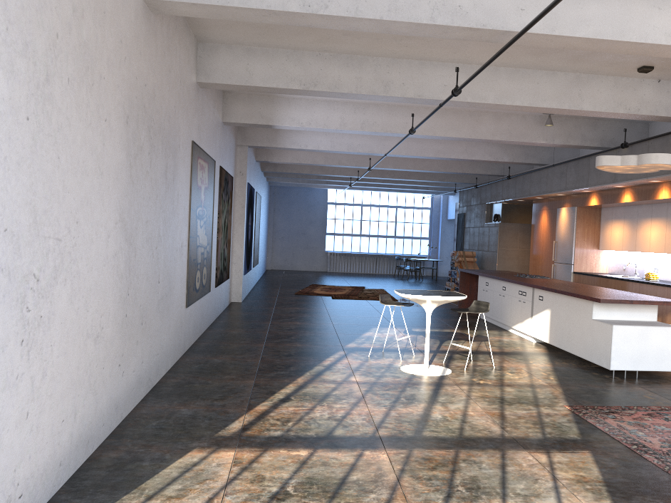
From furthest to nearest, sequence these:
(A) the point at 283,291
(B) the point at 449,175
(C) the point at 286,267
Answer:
(C) the point at 286,267
(B) the point at 449,175
(A) the point at 283,291

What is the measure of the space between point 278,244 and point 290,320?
15.8m

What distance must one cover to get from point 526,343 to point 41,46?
8.39 m

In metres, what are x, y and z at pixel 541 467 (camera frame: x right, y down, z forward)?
(1.47, 1.54, 4.43)

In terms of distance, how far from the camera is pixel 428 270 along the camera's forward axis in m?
27.6

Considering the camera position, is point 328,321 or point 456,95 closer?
point 456,95

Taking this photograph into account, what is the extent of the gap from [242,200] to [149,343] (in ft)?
27.1

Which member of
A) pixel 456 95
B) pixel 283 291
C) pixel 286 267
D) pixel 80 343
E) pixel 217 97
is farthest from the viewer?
pixel 286 267

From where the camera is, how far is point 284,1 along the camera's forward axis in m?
5.40

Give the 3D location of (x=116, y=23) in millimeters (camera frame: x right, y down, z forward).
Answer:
(-1565, -1633, 4629)

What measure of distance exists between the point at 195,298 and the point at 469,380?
3.95m

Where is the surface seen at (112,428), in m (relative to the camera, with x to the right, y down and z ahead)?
(-1.72, 1.37, 4.97)

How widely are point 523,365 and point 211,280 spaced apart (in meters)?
5.25

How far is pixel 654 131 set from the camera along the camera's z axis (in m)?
11.4

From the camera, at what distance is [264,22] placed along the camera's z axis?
18.8 ft

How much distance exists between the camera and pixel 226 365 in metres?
7.51

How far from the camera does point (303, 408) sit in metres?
5.76

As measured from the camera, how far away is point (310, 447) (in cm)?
470

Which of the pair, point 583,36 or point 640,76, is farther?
point 640,76

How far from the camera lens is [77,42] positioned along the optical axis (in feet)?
12.6

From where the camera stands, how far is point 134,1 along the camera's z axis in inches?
201

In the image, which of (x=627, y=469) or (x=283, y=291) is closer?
(x=627, y=469)

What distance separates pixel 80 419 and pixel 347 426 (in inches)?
82.3
